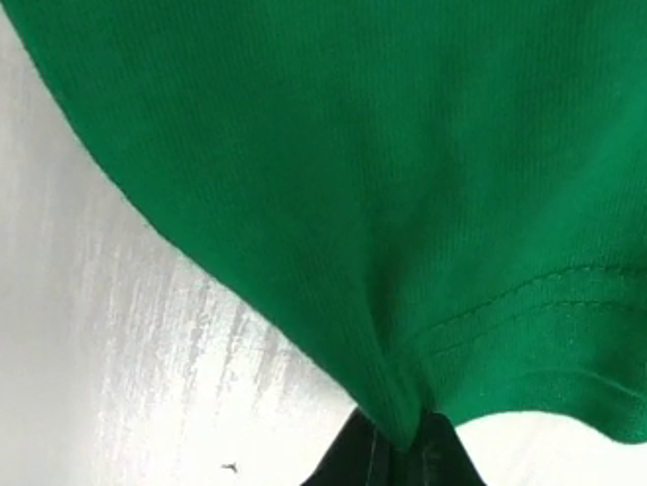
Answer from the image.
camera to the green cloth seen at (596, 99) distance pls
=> Roughly 0.118 m.
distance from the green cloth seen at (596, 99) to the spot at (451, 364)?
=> Roughly 0.052 m.
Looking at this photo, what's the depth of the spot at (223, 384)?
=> Roughly 0.155 m.
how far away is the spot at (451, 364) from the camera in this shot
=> Roughly 0.145 m.
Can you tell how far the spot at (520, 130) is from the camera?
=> Roughly 0.121 m.
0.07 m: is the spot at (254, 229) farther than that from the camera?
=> Yes.
